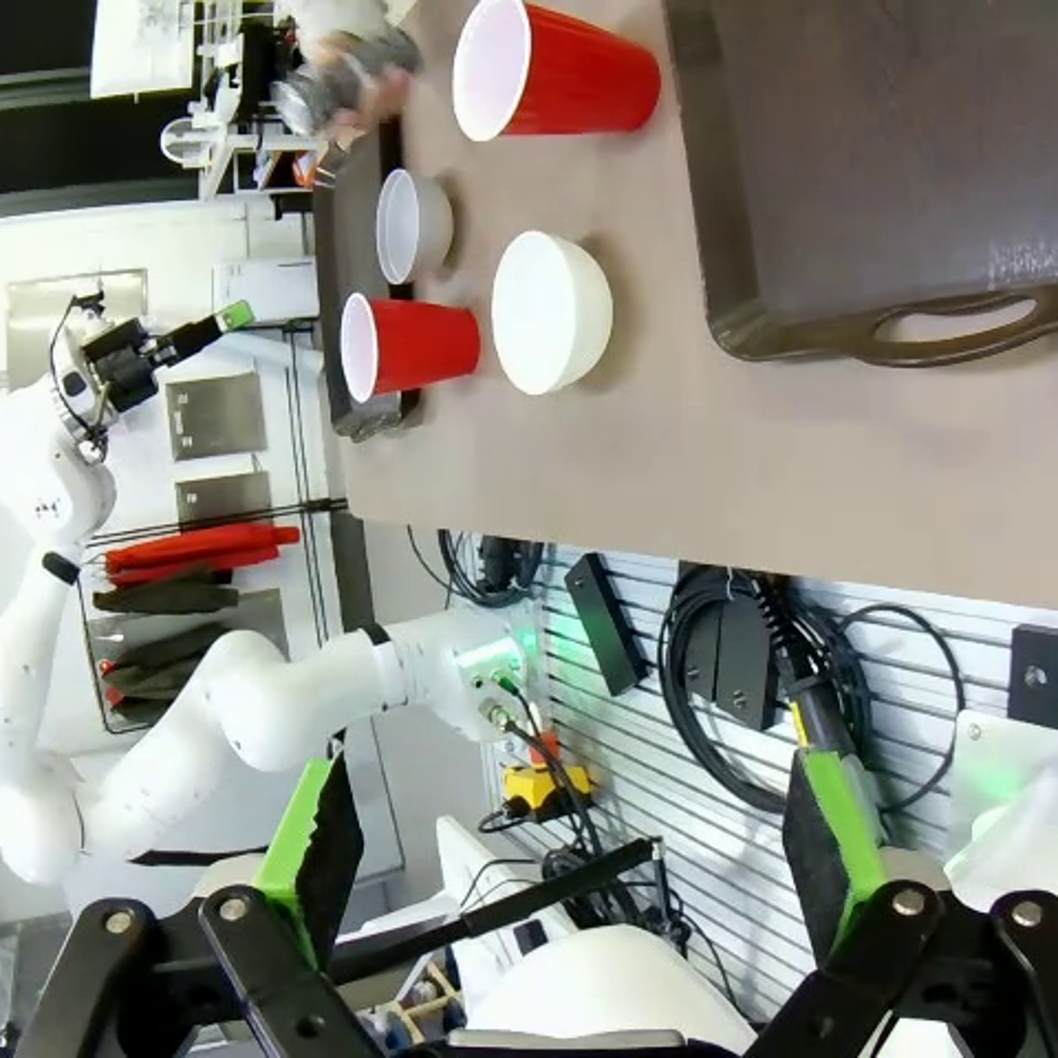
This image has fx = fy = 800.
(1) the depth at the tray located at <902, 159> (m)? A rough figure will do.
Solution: approximately 0.32 m
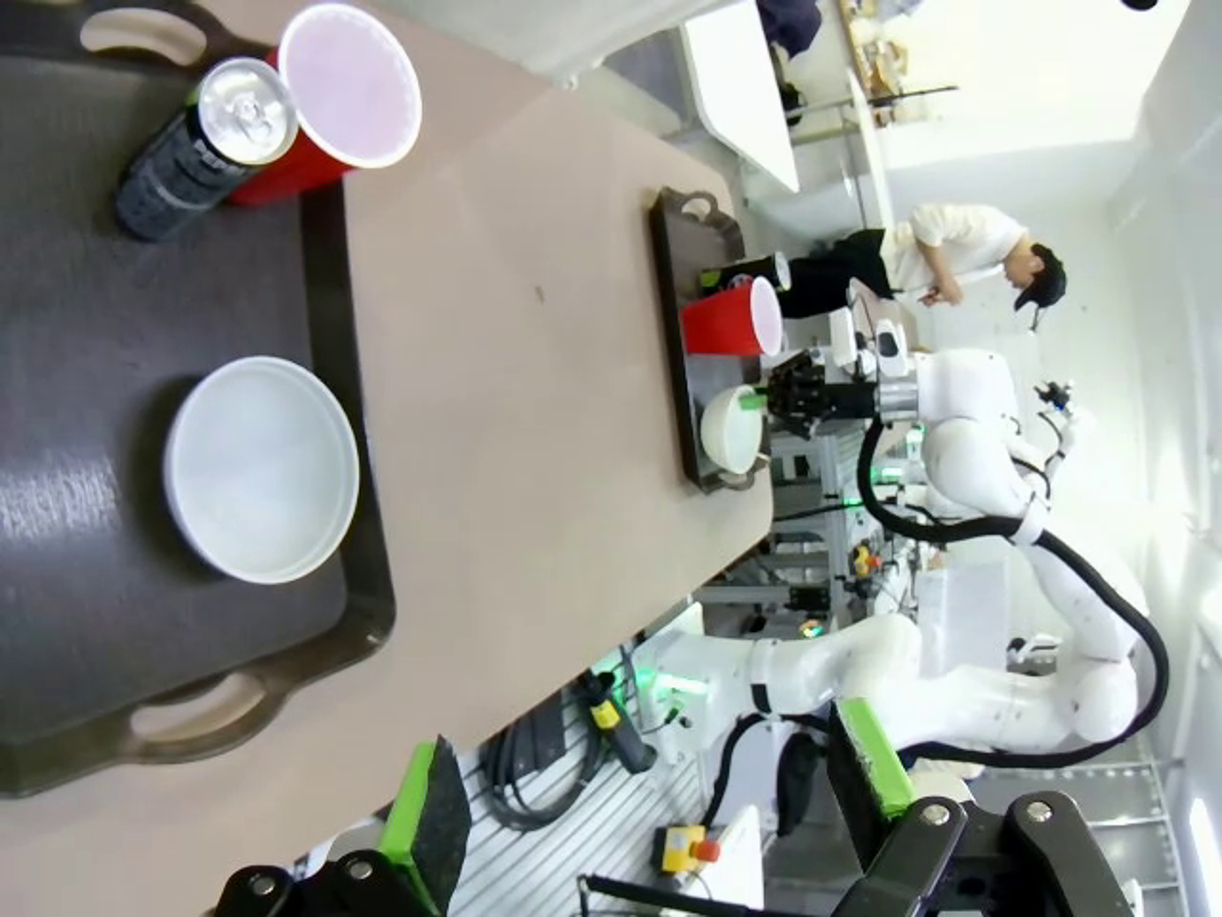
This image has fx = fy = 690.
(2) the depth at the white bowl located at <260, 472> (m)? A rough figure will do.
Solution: approximately 0.36 m
